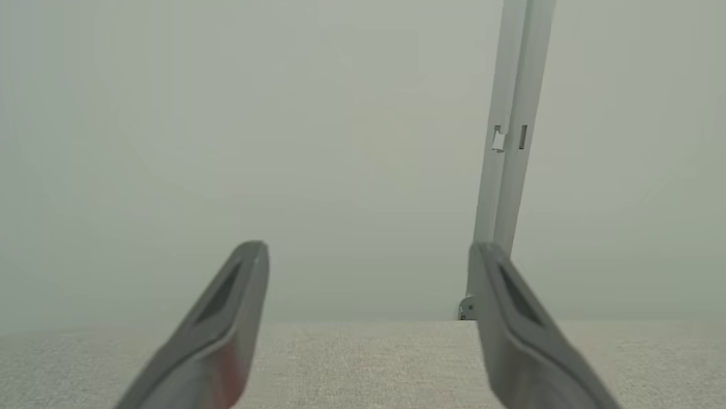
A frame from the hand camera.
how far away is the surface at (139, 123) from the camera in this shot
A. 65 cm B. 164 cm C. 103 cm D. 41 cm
A

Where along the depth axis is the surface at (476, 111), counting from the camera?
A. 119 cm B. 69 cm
B

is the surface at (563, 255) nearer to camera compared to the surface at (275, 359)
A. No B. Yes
A

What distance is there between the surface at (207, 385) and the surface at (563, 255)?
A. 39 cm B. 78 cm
B

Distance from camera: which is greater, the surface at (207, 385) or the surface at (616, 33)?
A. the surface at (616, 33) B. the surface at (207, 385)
A

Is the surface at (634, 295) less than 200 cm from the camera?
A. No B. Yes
B

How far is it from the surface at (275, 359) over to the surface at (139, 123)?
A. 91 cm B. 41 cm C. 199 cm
B

